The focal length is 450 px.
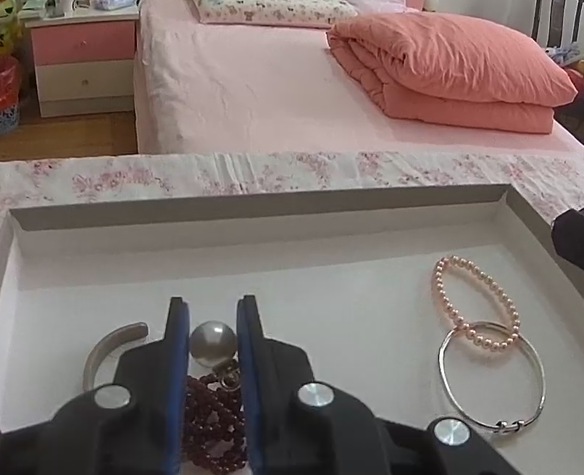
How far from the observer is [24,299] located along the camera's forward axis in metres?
0.189

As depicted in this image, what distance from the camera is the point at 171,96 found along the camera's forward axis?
3.416 feet

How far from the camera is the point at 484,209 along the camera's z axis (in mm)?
296

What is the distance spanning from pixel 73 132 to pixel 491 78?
5.032 feet

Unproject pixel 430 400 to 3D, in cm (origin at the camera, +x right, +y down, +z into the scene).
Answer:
(6.8, 7.7, 19.6)

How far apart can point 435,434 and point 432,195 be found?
0.221 metres

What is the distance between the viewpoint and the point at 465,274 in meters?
0.265

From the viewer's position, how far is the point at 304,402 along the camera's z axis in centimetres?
8.4

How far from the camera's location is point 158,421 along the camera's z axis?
0.250 feet

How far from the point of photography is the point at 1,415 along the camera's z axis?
14.4 centimetres

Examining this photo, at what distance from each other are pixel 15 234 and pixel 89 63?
66.42 inches

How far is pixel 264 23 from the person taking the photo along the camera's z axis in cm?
155.2

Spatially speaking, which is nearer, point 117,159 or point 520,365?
point 520,365

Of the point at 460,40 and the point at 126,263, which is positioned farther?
the point at 460,40

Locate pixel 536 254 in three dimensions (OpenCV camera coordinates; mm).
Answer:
(172, 14, 277)

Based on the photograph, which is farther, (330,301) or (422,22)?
(422,22)

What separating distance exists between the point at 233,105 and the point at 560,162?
79.5 centimetres

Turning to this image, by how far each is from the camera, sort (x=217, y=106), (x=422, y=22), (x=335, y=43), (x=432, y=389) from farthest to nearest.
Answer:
(x=335, y=43), (x=422, y=22), (x=217, y=106), (x=432, y=389)

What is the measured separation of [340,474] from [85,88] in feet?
6.231

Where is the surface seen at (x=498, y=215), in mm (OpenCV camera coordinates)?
(152, -13, 300)

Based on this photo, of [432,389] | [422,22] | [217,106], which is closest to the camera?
[432,389]

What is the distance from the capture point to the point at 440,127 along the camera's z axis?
3.838ft

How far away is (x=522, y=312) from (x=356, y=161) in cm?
17.2
